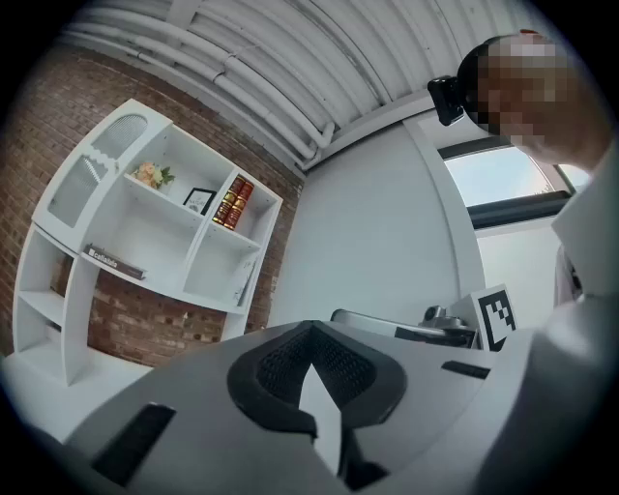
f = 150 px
- Point to the red books, then give the depth in centimeters.
- (230, 200), 60.3 centimetres
- which is deeper the point at (376, 248) or the point at (428, 234)
- the point at (376, 248)
- From where this photo was taken, how far away is the point at (259, 144) (centimeters)?
- ~114.2 centimetres
